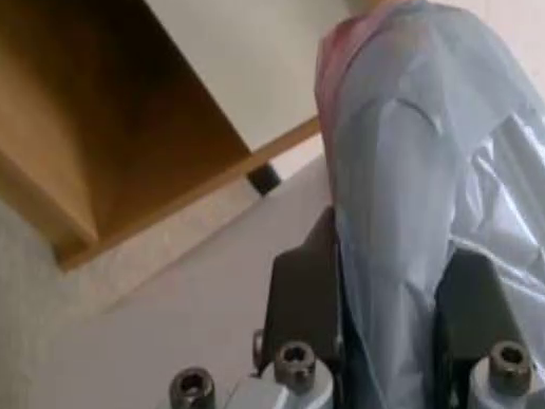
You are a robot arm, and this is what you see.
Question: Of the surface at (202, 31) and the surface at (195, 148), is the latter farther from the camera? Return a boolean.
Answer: True

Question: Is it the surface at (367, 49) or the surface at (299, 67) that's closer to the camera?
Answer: The surface at (367, 49)

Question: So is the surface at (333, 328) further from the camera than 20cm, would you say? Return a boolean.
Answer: False

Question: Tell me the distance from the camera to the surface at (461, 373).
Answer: 8.9cm

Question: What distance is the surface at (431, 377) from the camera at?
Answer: 10.0cm

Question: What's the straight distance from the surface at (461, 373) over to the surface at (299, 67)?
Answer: 33.5cm

